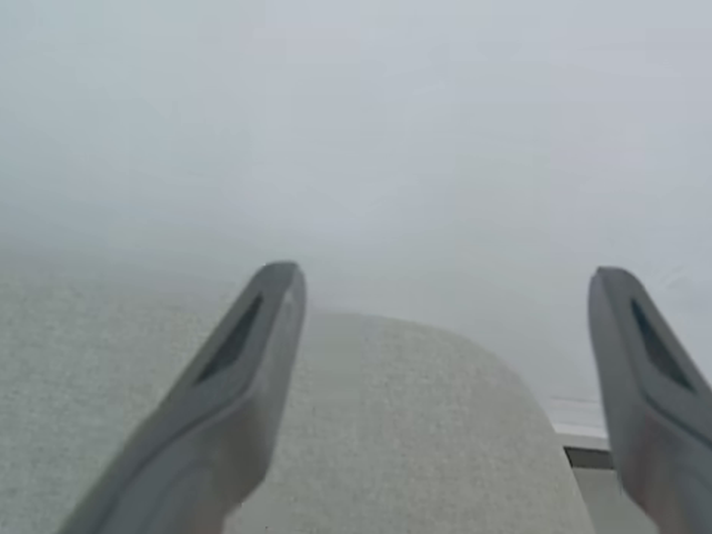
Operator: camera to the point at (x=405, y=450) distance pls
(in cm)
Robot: 38.7 centimeters
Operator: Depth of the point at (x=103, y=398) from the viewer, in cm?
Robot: 34.6 centimeters
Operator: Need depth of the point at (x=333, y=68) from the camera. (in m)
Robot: 0.471 meters
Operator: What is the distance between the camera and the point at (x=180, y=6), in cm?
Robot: 43.6 centimeters
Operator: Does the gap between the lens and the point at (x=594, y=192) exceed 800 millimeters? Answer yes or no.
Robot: no
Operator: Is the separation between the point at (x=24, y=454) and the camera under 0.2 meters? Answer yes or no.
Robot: no
